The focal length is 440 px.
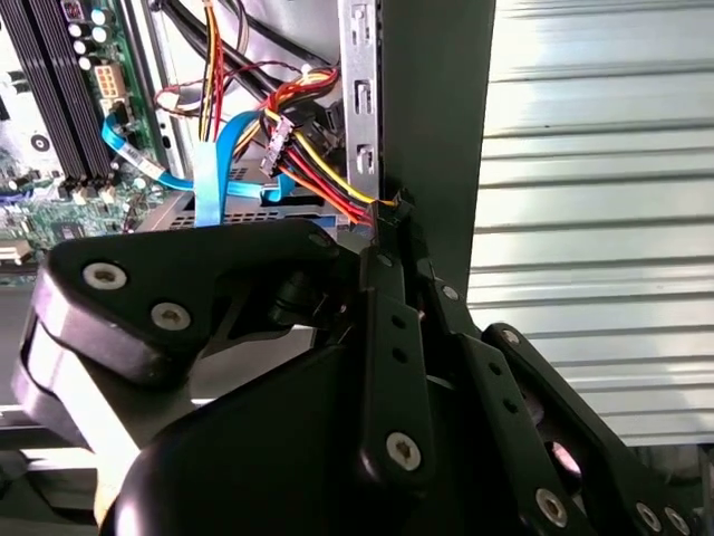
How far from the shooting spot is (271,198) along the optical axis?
0.250m

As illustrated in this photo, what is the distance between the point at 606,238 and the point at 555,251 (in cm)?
4.3

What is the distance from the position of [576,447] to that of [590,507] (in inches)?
0.50

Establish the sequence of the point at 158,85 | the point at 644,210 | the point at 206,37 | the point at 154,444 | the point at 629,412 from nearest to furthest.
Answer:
the point at 154,444
the point at 206,37
the point at 158,85
the point at 644,210
the point at 629,412

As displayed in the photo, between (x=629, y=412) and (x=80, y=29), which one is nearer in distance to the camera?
(x=80, y=29)

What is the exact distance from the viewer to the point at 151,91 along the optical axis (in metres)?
0.299

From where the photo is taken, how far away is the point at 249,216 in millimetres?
244

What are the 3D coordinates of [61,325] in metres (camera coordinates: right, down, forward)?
(-0.047, 0.009, 0.069)

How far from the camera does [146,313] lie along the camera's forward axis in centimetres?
7.2

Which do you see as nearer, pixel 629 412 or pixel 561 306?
pixel 561 306

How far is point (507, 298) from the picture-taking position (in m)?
0.408

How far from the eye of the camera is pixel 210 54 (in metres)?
0.234

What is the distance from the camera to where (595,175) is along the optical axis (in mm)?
346

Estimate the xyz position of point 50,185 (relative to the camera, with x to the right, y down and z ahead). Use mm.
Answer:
(-227, -60, 326)

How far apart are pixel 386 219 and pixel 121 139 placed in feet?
0.649

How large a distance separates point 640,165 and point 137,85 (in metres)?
0.374

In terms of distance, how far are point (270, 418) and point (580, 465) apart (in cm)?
6.9

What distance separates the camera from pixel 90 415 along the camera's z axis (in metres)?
0.069

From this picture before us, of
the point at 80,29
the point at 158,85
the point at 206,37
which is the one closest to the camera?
the point at 206,37

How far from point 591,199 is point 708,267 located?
5.53 inches

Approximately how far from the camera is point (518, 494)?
0.067m

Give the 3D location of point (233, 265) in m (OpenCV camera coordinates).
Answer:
(-0.025, 0.000, 0.092)
